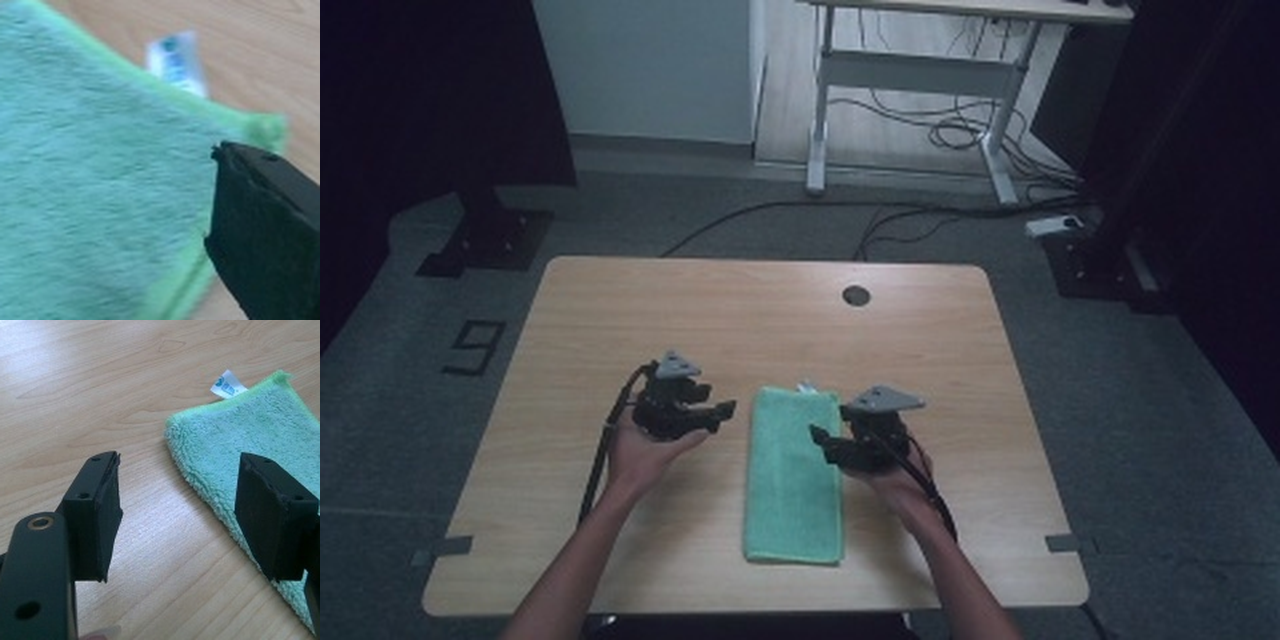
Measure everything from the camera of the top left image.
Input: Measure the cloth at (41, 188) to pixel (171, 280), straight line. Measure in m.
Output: About 0.05 m
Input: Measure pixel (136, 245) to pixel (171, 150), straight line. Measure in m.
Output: About 0.03 m
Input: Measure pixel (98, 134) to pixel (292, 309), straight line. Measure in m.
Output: About 0.10 m
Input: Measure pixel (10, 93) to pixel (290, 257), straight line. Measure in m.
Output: About 0.12 m
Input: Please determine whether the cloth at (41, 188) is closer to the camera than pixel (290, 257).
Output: No
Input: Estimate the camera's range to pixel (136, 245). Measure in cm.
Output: About 15 cm
